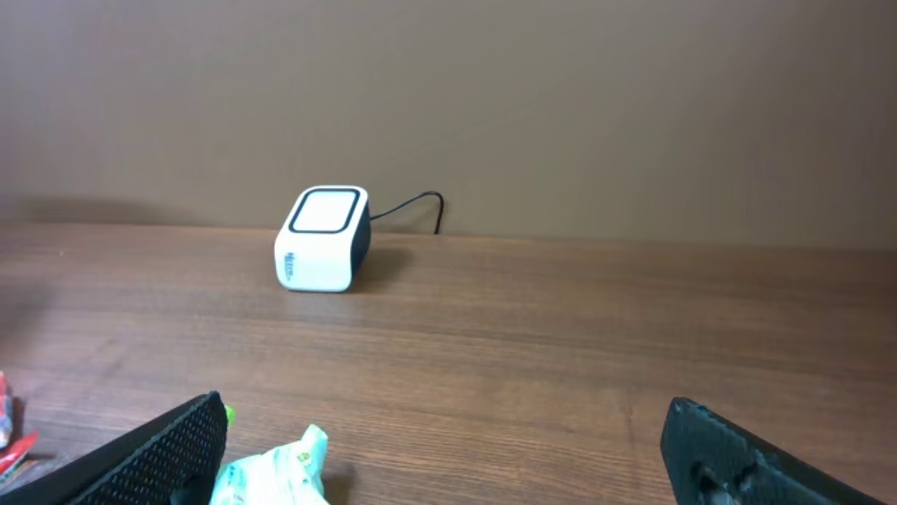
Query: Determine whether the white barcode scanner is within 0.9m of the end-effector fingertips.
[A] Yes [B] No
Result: [A]
